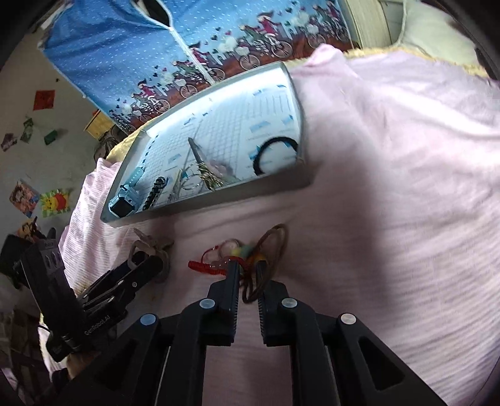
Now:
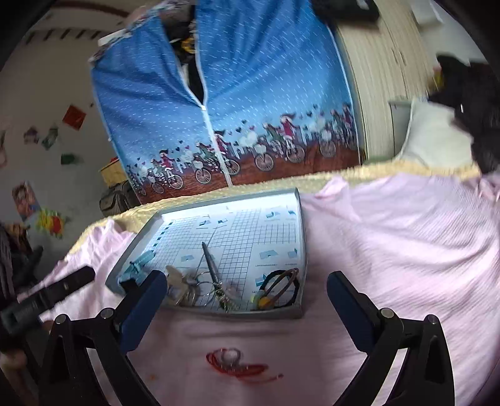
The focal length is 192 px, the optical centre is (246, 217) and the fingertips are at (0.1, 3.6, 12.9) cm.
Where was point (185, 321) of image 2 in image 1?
[176, 223]
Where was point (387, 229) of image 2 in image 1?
[396, 87]
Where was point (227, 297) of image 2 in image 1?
[214, 175]
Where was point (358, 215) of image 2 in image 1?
[358, 75]
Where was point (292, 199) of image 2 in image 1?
[279, 72]
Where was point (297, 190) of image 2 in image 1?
[283, 64]
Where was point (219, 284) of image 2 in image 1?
[204, 165]
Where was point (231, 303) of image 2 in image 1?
[220, 181]
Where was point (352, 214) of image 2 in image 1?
[350, 72]
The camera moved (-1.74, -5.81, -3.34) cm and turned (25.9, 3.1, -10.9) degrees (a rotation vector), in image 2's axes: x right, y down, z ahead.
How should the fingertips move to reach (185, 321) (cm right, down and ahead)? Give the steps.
Same point in image 1: (176, 223)
Lens distortion: too large to triangulate
Depth by eye ~ 21.6 cm
Right of the camera ~ -8.0 cm
Down from the camera ~ 13.6 cm
From the fingertips = (right, down, depth) - fingertips = (-8.0, 13.6, 21.6) - (0.1, 3.6, 12.9) = (-8.1, 10.0, 8.7) cm
Is that point where the fingertips would close? no
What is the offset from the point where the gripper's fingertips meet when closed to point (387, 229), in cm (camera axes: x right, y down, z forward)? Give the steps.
Same point in image 1: (396, 87)
Lens distortion: too large to triangulate
Depth by eye ~ 20.8 cm
Right of the camera ~ 18.9 cm
Down from the camera ~ 1.6 cm
From the fingertips = (right, down, depth) - fingertips = (18.9, 1.6, 20.8) - (0.1, 3.6, 12.9) = (18.8, -2.0, 7.9) cm
Is that point where the fingertips would close? no
